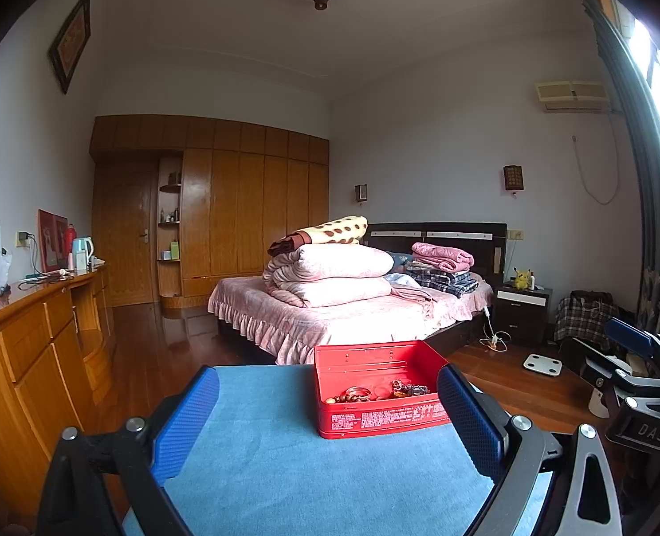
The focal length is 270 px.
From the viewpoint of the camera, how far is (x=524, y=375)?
1.348 m

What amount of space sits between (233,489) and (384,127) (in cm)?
391.9

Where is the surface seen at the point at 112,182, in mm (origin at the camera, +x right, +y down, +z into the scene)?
(-2993, -1260, 2745)

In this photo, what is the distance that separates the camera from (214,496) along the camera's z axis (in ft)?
0.709

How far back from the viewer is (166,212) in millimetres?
3085

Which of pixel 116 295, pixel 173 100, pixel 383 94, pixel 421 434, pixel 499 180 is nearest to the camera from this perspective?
pixel 421 434

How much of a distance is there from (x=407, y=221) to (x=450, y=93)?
1742 mm

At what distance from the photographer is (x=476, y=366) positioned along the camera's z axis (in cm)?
158.2

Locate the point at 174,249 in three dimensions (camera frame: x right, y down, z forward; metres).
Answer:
(-1.987, -0.263, 3.078)

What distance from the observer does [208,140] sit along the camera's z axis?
3.100m

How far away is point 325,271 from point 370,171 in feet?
8.831

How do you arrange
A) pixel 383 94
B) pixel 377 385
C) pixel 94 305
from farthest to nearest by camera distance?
pixel 383 94 > pixel 94 305 > pixel 377 385

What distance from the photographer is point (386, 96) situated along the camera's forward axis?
326.1 cm

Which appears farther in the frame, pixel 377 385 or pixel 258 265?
pixel 258 265

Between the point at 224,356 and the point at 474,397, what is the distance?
6.787 feet

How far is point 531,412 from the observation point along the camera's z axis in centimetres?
97.3

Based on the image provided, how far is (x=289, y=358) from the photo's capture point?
4.002 feet

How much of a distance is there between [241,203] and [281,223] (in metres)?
0.669

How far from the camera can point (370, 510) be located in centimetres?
21.2

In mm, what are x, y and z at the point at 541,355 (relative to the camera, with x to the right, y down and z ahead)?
(1637, 633, 1546)

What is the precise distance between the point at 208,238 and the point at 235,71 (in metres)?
2.552

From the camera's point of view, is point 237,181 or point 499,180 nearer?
point 499,180

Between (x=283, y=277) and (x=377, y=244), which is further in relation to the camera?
(x=377, y=244)
